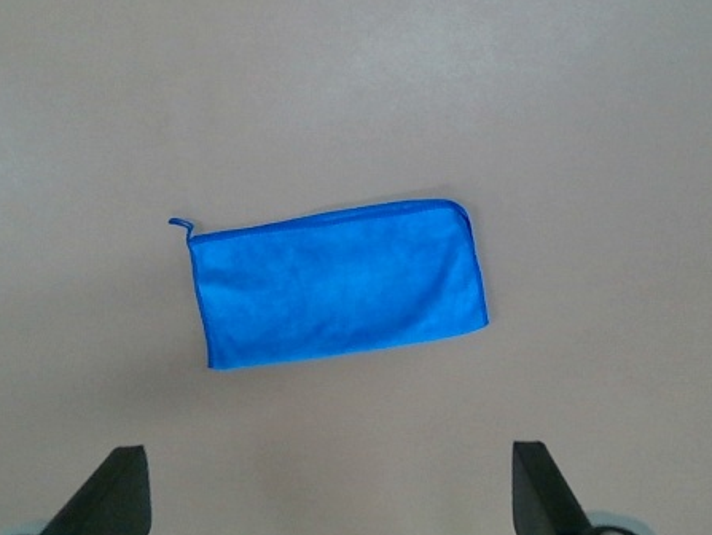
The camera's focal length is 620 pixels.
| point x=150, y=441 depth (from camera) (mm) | 687 |
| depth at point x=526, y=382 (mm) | 664 |
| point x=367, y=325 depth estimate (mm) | 652 |
